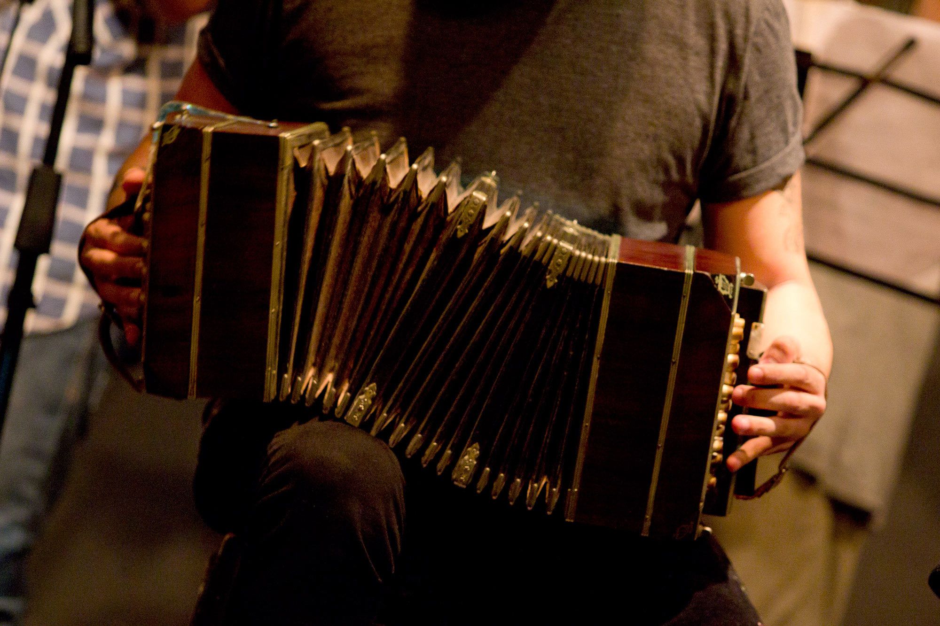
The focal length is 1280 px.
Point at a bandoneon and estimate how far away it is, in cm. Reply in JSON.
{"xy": [442, 320], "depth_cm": 101.4}
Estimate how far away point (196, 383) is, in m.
1.010
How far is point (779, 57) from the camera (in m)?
1.133
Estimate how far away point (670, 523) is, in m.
0.987
